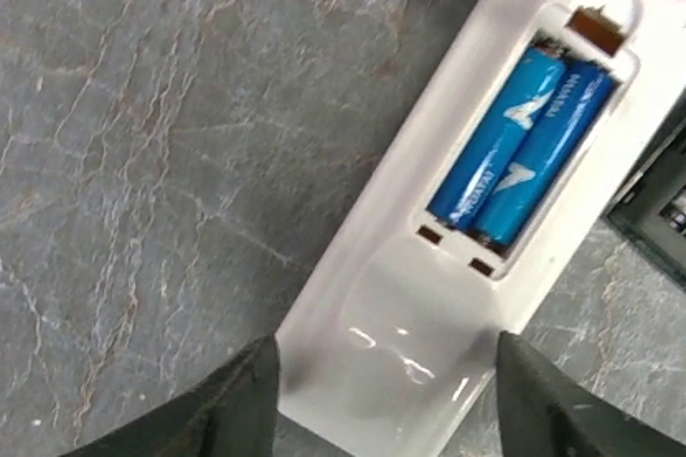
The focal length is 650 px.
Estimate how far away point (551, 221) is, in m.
0.140
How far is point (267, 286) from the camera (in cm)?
16.4
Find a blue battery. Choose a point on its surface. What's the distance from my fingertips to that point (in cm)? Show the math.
Where the fingertips would meet: at (385, 355), depth ≈ 14.9 cm
Blue battery: at (530, 86), depth ≈ 13.7 cm
Forward = object depth - fingertip depth = 13.7 - 14.9 = -1.2 cm
Right of the fingertips ≈ 3.1 cm
Down from the fingertips ≈ -5.9 cm
Total distance = √(forward² + right² + down²) = √((-1.2)² + 3.1² + (-5.9)²) = 6.8 cm
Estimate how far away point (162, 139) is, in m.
0.159
